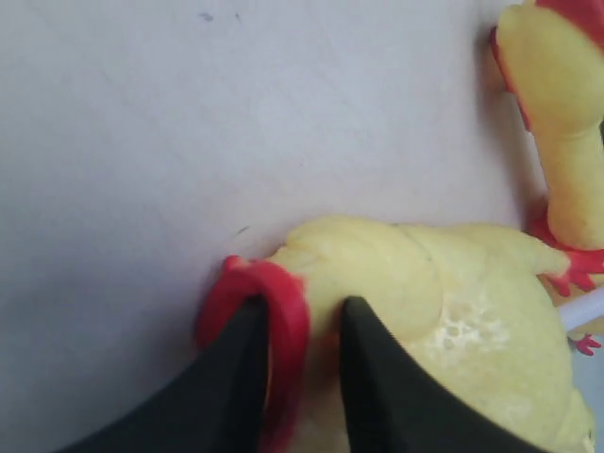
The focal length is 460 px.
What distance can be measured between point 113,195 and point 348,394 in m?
0.08

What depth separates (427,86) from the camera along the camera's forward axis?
0.19m

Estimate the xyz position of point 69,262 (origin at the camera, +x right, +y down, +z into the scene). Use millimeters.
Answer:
(-58, 14, 118)

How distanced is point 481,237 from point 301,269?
71 millimetres

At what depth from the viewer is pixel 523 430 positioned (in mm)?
133

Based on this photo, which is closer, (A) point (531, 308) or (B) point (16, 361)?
(B) point (16, 361)

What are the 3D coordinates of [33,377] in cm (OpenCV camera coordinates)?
(-6.8, 4.4, 11.9)

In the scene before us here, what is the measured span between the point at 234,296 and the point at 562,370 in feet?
0.34

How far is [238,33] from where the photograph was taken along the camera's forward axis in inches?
5.21

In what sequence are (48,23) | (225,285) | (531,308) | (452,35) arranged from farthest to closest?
(452,35)
(531,308)
(225,285)
(48,23)

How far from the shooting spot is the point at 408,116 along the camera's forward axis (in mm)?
189

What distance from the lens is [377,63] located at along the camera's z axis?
17.2cm

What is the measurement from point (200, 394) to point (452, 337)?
82mm

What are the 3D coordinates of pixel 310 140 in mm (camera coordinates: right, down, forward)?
(3, -23, 160)

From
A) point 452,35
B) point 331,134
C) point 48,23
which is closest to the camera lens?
point 48,23

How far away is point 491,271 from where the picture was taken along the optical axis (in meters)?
0.14

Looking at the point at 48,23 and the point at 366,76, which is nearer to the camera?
the point at 48,23

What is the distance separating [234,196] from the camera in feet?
0.48

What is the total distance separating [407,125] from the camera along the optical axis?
190mm

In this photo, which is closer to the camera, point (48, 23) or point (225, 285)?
point (48, 23)

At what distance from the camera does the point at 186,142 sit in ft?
0.43

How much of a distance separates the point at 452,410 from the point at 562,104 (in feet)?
0.50
